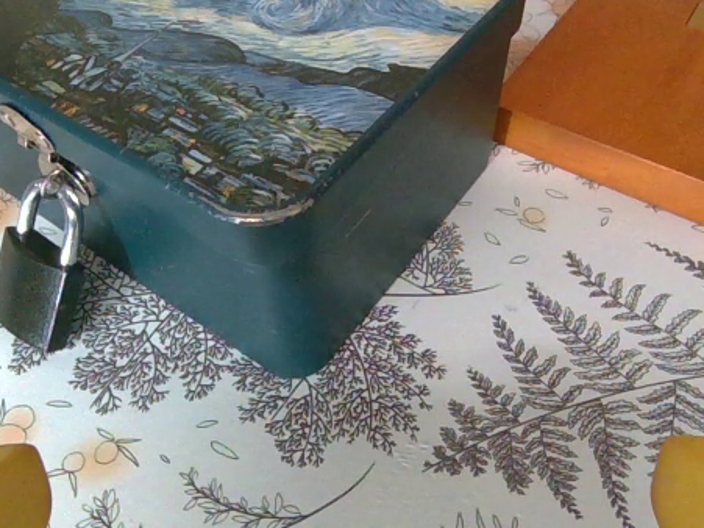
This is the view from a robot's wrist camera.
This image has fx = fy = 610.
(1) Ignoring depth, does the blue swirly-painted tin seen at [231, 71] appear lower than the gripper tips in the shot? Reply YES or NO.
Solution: NO
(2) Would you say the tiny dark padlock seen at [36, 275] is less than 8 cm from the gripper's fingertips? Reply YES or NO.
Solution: NO
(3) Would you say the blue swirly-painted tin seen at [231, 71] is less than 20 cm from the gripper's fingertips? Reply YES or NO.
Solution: YES
